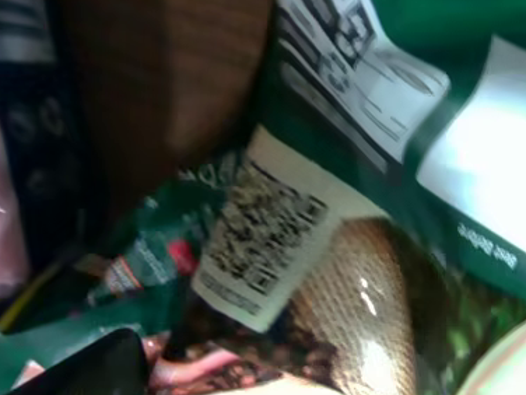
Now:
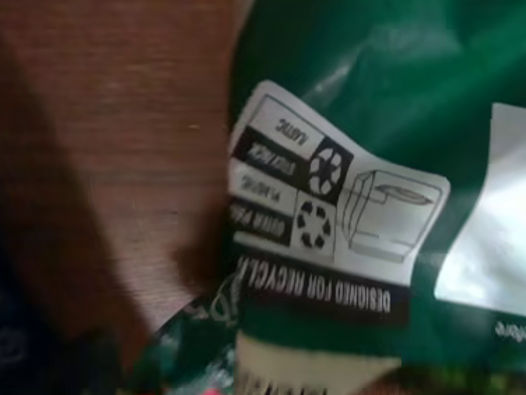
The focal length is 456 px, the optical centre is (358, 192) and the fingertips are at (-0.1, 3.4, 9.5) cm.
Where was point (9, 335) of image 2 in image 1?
[71, 160]
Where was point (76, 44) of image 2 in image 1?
out of view
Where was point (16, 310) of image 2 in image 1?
[79, 142]
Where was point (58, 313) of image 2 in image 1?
[107, 164]
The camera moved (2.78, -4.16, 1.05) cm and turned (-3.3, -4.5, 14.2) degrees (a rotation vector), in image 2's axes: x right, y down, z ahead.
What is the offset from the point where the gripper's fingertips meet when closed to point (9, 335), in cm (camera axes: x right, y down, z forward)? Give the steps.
Match in image 1: (71, 160)
Lens distortion: small
Without the rotation = (71, 160) rotated by (3.3, 4.5, -14.2) degrees = (116, 200)
Shift in y = 200 - 335 = -135 px
Pixels from centre = 200 - 192 = 8 px
Depth = (focal length × move down - pixels from centre × move ahead) / shift = (456 × (-4.16) - 8 × 1.05) / (-135) = (-1896.96 - 8.4) / (-135) = -1905.36 / (-135) = 14.1 cm
Right of the camera ≈ -11.0 cm
Down from the camera ≈ 4.5 cm
From the fingertips = (right, down, depth) - fingertips = (-11.0, 4.5, 14.1) - (-0.1, 3.4, 9.5) = (-10.9, 1.1, 4.6) cm
Would the fingertips close on that exact spot? no
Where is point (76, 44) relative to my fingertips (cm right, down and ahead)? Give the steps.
Match in image 1: out of view, so can't triangulate
Depth by eye ≈ 13.7 cm
Right of the camera = (x - centre x) × depth / focal length = (76 - 358) × 13.7 / 456 = -8.5 cm
Down from the camera = (y - centre y) × depth / focal length = (44 - 192) × 13.7 / 456 = -4.4 cm
From the fingertips = (right, down, depth) - fingertips = (-8.5, -4.4, 13.7) - (-0.1, 3.4, 9.5) = (-8.4, -7.8, 4.2) cm
Would the fingertips close on that exact spot? no
